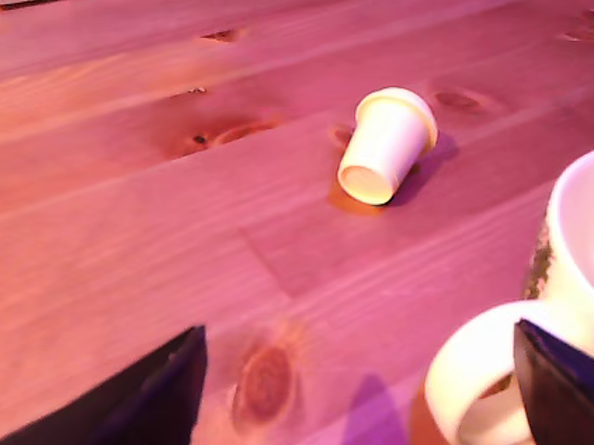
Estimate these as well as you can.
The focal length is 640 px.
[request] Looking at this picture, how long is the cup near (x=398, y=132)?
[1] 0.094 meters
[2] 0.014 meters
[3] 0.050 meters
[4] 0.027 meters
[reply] 3
